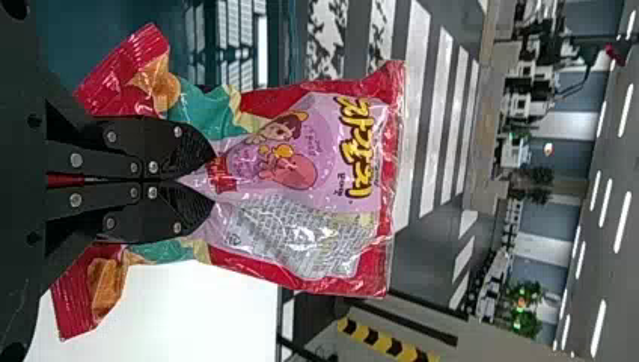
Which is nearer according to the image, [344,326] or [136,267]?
[136,267]

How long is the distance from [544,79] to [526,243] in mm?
8448

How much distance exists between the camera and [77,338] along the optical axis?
40.9 centimetres

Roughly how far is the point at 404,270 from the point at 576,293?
9106 mm

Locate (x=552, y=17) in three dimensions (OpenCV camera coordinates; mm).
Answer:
(5205, -3631, 7240)

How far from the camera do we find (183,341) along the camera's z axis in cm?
53.7

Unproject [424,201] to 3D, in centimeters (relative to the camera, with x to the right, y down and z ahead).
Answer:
(131.9, 27.6, 412.2)

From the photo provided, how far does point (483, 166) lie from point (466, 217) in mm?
1098

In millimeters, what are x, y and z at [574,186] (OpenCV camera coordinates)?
(9861, 263, 12505)

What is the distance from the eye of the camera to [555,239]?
13.163 meters

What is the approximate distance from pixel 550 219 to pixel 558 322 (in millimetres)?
4136

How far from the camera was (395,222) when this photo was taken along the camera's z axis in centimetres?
340.0

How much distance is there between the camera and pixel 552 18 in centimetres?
724.8

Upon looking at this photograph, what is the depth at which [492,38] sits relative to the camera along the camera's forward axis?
5.535 metres

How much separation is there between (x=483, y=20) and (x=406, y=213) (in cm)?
383.8

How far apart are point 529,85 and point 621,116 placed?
307.8 cm

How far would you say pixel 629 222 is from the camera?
6.253 m

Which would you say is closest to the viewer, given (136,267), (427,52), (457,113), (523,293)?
(136,267)

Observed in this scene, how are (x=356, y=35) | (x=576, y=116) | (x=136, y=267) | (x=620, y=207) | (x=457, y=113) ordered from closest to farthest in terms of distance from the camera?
(x=136, y=267), (x=356, y=35), (x=457, y=113), (x=620, y=207), (x=576, y=116)

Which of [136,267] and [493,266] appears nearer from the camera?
[136,267]

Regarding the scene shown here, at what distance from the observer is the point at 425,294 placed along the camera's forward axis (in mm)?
4918

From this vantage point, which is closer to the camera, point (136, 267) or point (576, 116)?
point (136, 267)

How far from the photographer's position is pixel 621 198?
277.54 inches
